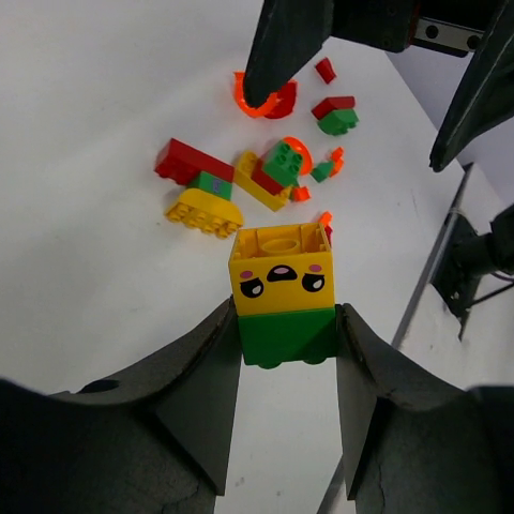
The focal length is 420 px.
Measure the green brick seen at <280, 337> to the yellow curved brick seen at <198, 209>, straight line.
approximately 9.6in
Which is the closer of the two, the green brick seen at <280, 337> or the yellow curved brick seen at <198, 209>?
the green brick
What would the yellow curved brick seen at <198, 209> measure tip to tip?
approximately 2.4in
